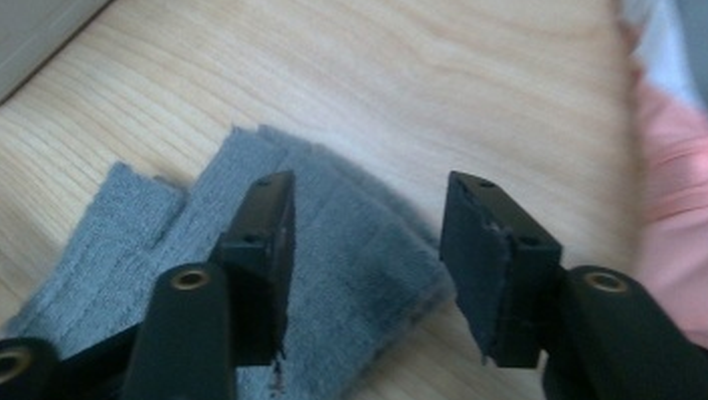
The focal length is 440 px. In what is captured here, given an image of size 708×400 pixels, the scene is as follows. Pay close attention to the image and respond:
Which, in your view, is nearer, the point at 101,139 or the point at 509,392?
the point at 509,392

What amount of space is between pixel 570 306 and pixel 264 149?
12.4 cm

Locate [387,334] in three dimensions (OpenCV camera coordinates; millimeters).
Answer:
(9, 38, 124)

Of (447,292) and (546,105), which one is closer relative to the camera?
(447,292)

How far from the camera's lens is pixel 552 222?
5.93 inches

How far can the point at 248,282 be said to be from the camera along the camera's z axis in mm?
70

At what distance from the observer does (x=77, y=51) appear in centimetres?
20.9

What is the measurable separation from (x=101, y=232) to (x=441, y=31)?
6.23 inches

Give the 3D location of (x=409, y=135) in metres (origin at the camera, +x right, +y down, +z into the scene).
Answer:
(0.021, -0.025, 0.169)

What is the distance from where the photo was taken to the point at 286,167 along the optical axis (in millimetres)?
160

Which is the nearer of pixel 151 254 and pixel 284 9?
pixel 151 254

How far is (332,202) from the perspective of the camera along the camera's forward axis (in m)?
0.145

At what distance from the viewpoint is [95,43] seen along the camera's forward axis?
0.687 ft

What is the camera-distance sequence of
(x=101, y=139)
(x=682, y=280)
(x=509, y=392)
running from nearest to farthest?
1. (x=682, y=280)
2. (x=509, y=392)
3. (x=101, y=139)

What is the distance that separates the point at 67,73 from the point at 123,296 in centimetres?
13.0

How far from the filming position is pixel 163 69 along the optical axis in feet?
0.648

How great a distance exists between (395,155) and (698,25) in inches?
3.98

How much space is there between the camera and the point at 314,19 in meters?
0.198

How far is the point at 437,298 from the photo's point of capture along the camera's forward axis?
144 mm

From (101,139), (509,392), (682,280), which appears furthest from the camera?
(101,139)

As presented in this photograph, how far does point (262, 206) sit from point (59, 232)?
0.136 m

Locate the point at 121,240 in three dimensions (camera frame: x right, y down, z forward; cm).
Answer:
(-8.3, 1.4, 15.1)

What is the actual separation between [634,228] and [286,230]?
12.1 cm
